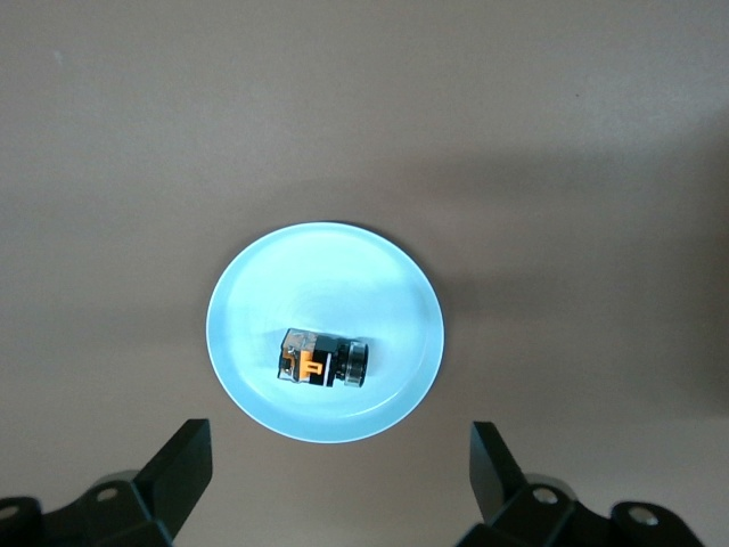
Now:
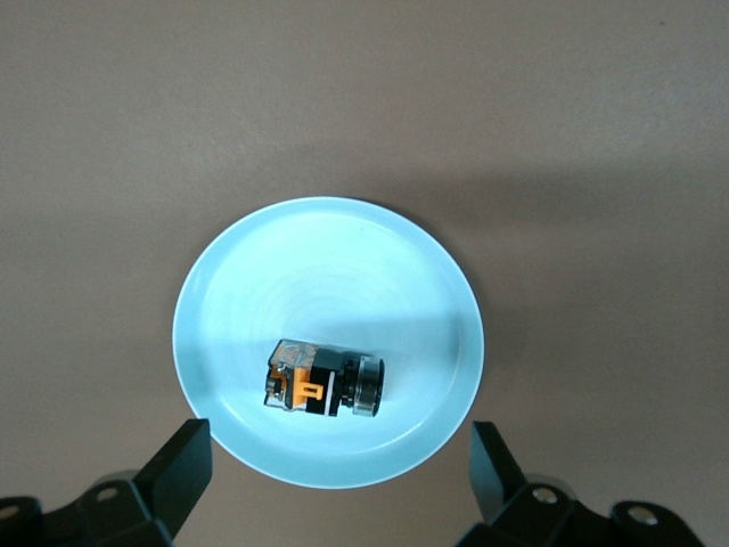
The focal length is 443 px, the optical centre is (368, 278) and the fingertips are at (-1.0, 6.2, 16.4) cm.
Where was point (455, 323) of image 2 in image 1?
[422, 317]
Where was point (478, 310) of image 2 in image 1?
[440, 308]
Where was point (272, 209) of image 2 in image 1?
[283, 231]
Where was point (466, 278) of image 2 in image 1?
[432, 283]
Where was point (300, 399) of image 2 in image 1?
[304, 374]
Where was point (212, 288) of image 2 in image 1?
[235, 291]
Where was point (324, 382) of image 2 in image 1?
[323, 361]
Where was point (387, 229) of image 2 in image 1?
[372, 245]
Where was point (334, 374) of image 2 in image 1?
[330, 355]
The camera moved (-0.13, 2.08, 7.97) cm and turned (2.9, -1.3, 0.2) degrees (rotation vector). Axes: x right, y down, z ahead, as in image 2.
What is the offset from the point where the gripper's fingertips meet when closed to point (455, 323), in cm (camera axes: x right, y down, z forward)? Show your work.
Same point in image 1: (422, 317)
Lens distortion: small
Corrected for the turn = (422, 317) rotated by (-2.9, 1.3, -0.2) degrees = (433, 340)
Shift in x = 433 - 455 = -22 px
Pixels from centre = 433 - 368 = 65 px
Depth = (focal length × move right - pixels from centre × move ahead) / shift = (443 × (-0.13) - 65 × 7.97) / (-22) = (-57.59 - 518.05) / (-22) = -575.64 / (-22) = 26.2 cm
Right of the camera = (x - centre x) × depth / focal length = (455 - 368) × 26.2 / 443 = 5.1 cm
Down from the camera = (y - centre y) × depth / focal length = (323 - 278) × 26.2 / 443 = 2.7 cm
From the fingertips = (right, down, depth) - fingertips = (5.1, 2.7, 26.2) - (-1.0, 6.2, 16.4) = (6.1, -3.5, 9.8) cm
Between the fingers? no
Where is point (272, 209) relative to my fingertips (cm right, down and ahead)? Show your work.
Same point in image 1: (283, 231)
Lens distortion: small
Corrected for the turn = (283, 231) rotated by (-2.9, 1.3, -0.2) degrees = (294, 254)
Shift in y = 254 - 209 = 45 px
Pixels from centre = 254 - 278 = -24 px
Depth = (focal length × move down - pixels from centre × move ahead) / shift = (443 × 2.08 - (-24) × 7.97) / 45 = (921.44 - (-191.28)) / 45 = 1112.72 / 45 = 24.7 cm
Right of the camera = (x - centre x) × depth / focal length = (272 - 368) × 24.7 / 443 = -5.4 cm
Down from the camera = (y - centre y) × depth / focal length = (209 - 278) × 24.7 / 443 = -3.8 cm
From the fingertips = (right, down, depth) - fingertips = (-5.4, -3.8, 24.7) - (-1.0, 6.2, 16.4) = (-4.4, -10.0, 8.3) cm
Between the fingers? no
